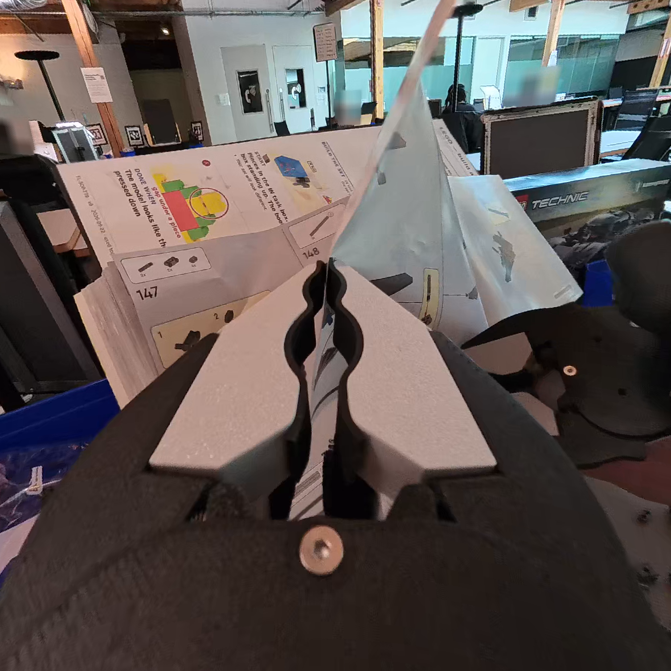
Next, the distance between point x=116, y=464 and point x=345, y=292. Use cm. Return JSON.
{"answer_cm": 7.2}
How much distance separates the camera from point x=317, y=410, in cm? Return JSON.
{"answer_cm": 19.4}
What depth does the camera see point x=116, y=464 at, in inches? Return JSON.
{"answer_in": 2.6}
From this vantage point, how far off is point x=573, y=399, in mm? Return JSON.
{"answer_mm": 197}
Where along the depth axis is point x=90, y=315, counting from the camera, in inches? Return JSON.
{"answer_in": 8.7}
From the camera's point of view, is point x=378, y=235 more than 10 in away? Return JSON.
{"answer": false}
